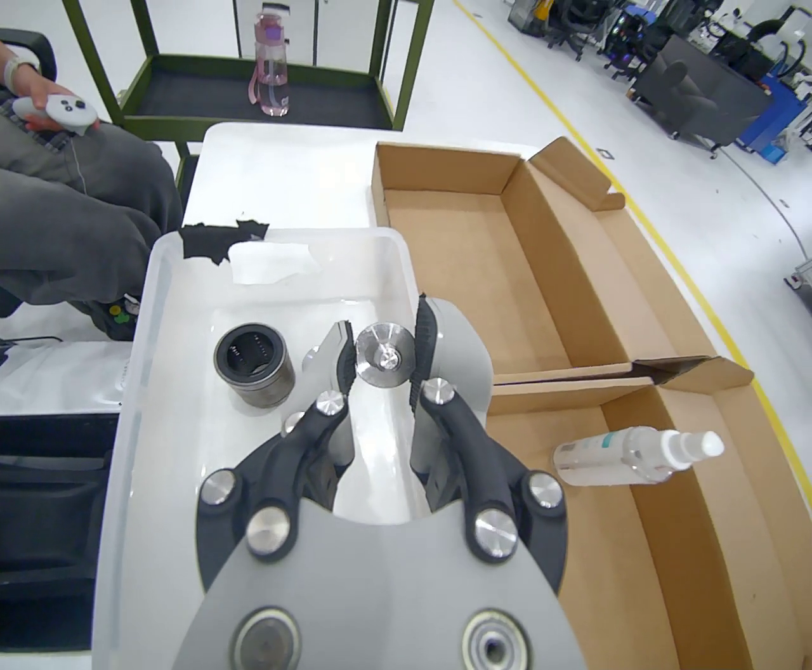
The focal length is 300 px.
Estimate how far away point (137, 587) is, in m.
0.197
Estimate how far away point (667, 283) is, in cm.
45.2
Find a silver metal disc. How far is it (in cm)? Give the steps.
Location: (380, 361)
Opposite edges: (385, 322), (385, 388)
Span in pixels = 388 - 322 = 66 px
Actual span ≈ 2.7 cm
Distance = focal length · actual span / span in pixels = 300 · 2.7 / 66 = 12.3 cm
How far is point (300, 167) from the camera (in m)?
0.439
